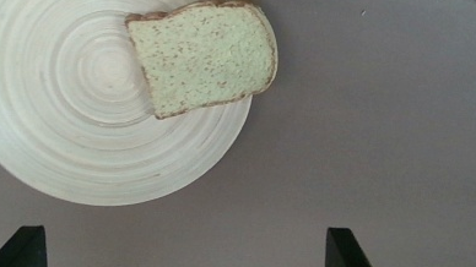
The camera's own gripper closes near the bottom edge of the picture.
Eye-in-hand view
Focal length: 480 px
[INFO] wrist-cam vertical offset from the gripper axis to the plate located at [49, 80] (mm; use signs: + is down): -27
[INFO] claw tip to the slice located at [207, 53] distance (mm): 336
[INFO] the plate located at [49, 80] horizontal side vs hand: left
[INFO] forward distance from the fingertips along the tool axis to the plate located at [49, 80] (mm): 351
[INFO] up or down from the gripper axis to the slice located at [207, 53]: up
